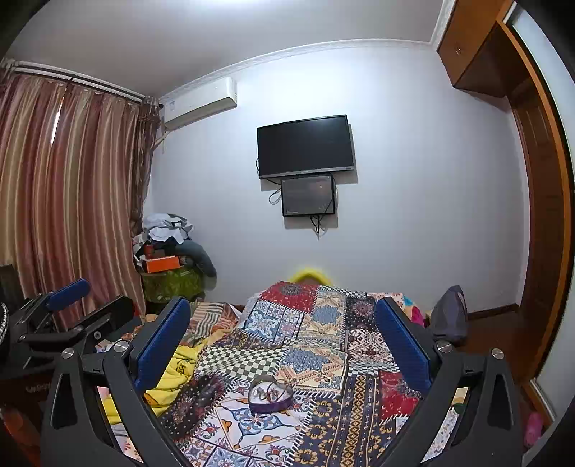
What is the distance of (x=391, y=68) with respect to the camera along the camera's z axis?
129.4cm

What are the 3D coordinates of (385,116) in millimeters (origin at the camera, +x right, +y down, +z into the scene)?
(812, -935, 1390)

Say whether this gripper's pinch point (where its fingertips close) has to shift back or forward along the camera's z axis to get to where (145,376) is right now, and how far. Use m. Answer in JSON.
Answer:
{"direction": "back", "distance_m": 0.061}

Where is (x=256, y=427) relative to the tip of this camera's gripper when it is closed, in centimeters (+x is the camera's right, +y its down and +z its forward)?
(-4.7, 33.3, 18.3)

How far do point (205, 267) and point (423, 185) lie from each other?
191.9 cm

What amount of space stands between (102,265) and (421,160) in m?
2.738

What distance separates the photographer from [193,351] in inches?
26.41

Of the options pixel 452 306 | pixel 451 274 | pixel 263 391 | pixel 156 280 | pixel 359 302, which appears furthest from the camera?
pixel 156 280

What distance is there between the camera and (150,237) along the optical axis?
167.4cm

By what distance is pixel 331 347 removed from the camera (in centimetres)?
64.7

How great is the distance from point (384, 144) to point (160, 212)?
2246 millimetres

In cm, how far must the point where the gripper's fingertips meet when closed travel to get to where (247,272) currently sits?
181.0

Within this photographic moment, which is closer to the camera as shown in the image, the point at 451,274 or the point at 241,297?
the point at 451,274

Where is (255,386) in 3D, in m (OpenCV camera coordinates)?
(-0.056, 0.336, 0.417)

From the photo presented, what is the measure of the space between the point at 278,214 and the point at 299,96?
1023 millimetres

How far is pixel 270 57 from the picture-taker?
1.595 metres

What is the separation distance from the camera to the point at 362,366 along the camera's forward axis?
0.523 meters

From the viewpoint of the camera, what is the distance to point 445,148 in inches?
49.81

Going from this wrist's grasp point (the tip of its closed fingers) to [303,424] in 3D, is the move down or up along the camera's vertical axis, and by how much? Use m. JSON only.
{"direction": "down", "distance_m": 0.331}

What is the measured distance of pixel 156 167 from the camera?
2135 millimetres

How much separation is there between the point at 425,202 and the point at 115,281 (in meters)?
2.607

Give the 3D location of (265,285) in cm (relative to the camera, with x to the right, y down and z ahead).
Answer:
(-12.6, 40.6, 186.2)

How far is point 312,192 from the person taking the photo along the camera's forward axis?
1571 mm

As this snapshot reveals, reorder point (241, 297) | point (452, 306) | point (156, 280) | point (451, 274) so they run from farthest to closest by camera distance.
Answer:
point (241, 297)
point (156, 280)
point (451, 274)
point (452, 306)

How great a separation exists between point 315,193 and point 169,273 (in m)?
1.299

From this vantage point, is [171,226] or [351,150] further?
[171,226]

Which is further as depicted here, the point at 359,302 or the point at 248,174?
the point at 248,174
